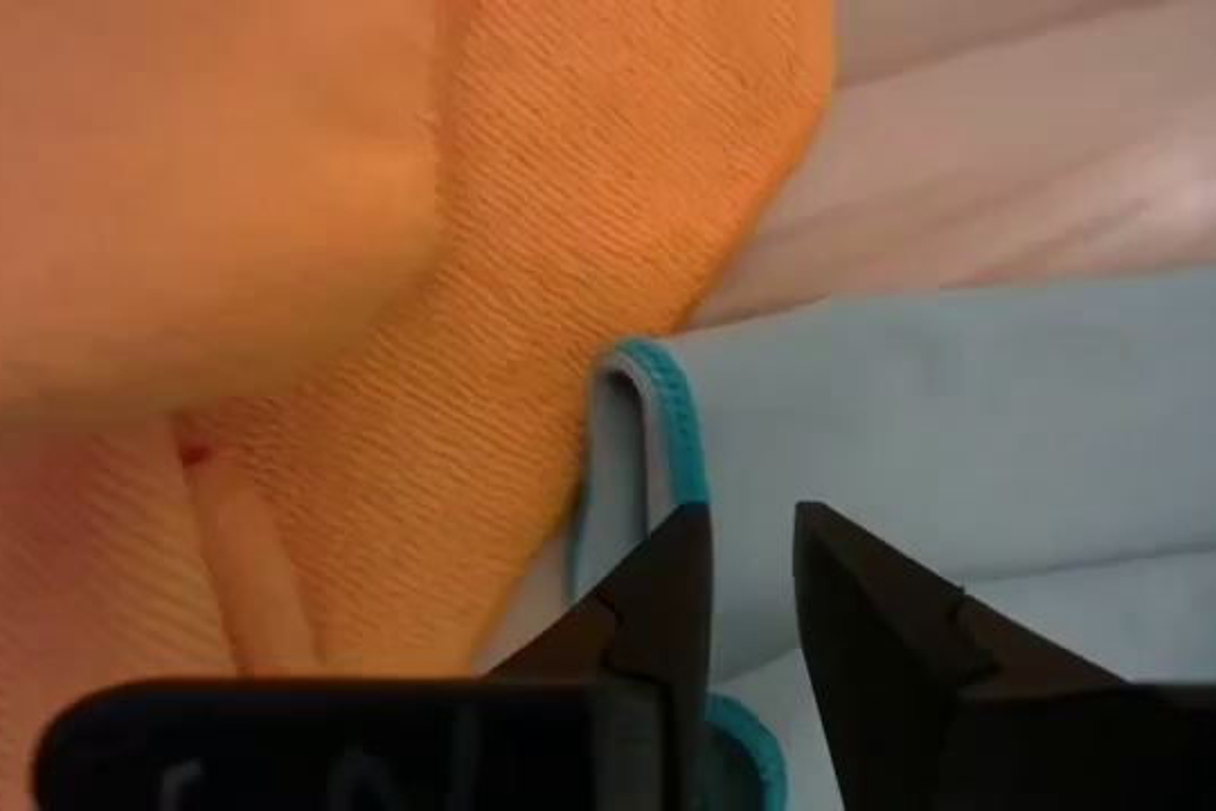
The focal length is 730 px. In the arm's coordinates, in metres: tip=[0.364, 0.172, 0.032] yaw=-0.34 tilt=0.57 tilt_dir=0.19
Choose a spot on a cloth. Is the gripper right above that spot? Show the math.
Cloth: pixel (1109, 440)
Going straight down, the gripper lands at: (652, 500)
Offset right in the picture ~ 0.151 m
Offset up in the picture ~ 0.002 m
Picture right, in the arm's axes = (cos(yaw), sin(yaw)) = (cos(-0.34), sin(-0.34)) = (0.943, -0.333)
Picture up, in the arm's axes = (-sin(yaw), cos(yaw)) = (0.333, 0.943)
Move = offset right * picture right + offset up * picture up = 0.151 * (0.943, -0.333) + 0.002 * (0.333, 0.943) = (0.143, -0.048) m
Goal = tip + move = (0.364, 0.172) + (0.143, -0.048) = (0.507, 0.124) m
Length of the move = sqrt(0.143**2 + (-0.048)**2) = 0.151 m
Lined up (within 0.02 m)? 0.151 >= 0.02, so no
